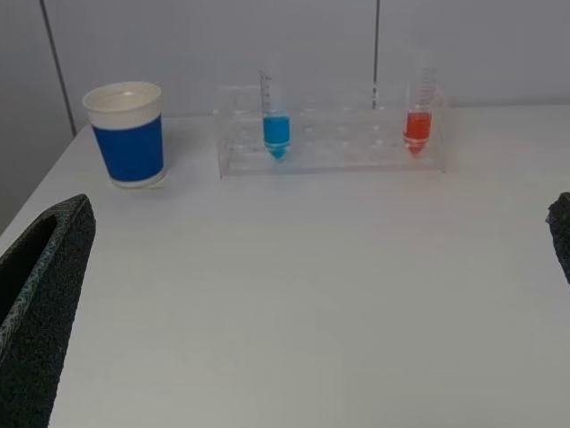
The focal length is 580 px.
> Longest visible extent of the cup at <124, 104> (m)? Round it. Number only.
0.11
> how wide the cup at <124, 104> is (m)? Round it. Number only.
0.06
